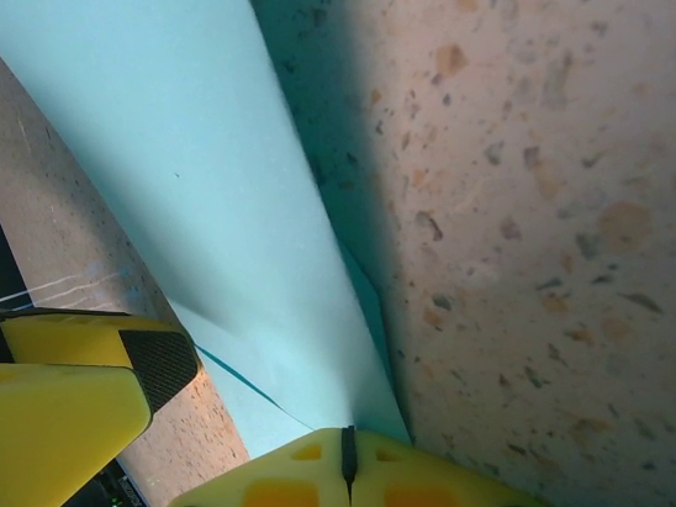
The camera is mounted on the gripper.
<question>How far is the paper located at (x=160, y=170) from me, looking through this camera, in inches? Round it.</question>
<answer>4 inches</answer>
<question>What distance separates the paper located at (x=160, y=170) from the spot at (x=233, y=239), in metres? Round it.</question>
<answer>0.03 metres</answer>
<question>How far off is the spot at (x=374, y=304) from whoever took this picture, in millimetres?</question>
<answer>75 millimetres</answer>
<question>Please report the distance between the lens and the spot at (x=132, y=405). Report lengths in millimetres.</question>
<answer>112 millimetres</answer>
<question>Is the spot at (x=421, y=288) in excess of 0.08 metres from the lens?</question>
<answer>no</answer>
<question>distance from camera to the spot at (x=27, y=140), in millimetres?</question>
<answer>250 millimetres</answer>
